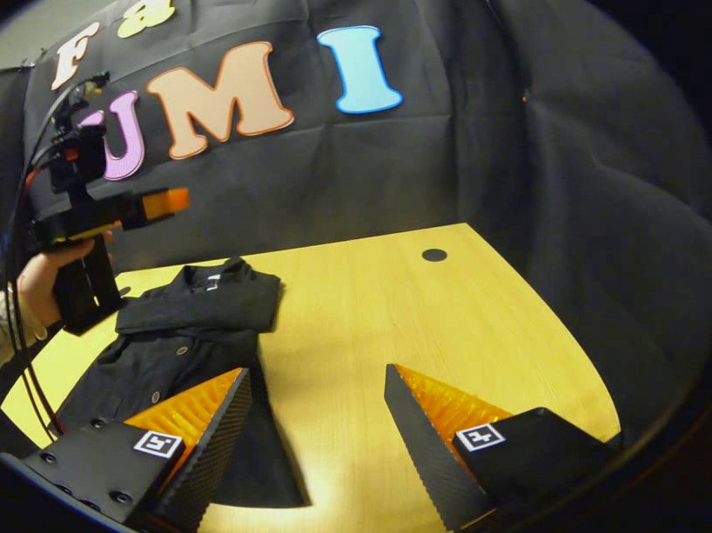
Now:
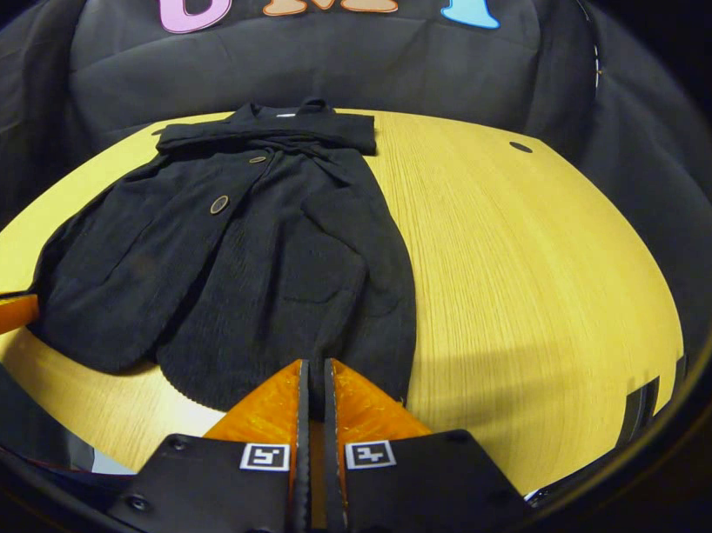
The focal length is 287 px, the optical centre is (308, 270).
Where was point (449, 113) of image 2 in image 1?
[373, 225]
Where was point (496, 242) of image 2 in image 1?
[339, 423]
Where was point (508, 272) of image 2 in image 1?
[337, 452]
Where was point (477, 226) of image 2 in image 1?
[327, 408]
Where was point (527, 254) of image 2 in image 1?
[370, 429]
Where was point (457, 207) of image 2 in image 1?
[317, 389]
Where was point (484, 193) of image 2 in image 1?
[355, 360]
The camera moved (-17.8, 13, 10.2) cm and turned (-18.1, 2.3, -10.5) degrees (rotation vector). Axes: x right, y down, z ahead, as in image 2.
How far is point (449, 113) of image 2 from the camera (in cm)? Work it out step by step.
Same point in image 1: (373, 225)
Lens distortion: too large to triangulate
Estimated depth ≈ 57.6 cm
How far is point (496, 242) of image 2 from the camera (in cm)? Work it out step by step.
Same point in image 1: (339, 423)
Lens distortion: too large to triangulate
Estimated depth ≈ 22.3 cm
